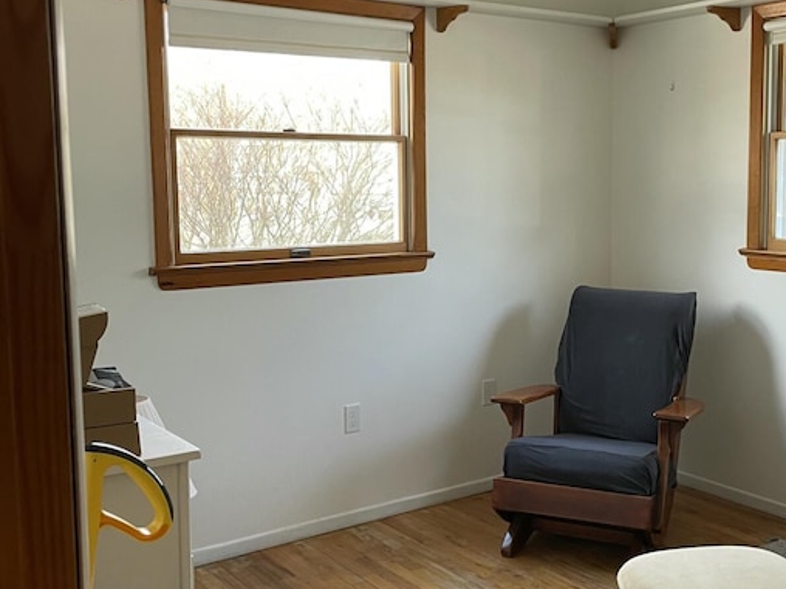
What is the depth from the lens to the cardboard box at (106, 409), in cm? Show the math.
Opposite edges: (82, 407), (136, 407)
Real size across the line of sight ≈ 10.7 cm
Size in pixels = 136 − 82 = 54 px
Focal length ≈ 960 px
Distance = focal length × real size / size in pixels = 960 × 10.7 / 54 = 190.2 cm
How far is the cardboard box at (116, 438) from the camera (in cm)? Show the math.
Opposite edges: (86, 444), (139, 437)
Real size across the line of sight ≈ 10.7 cm
Size in pixels = √((139 − 86)² + (444 − 437)²) = 53 px
Distance = focal length × real size / size in pixels = 960 × 10.7 / 53 = 193.8 cm
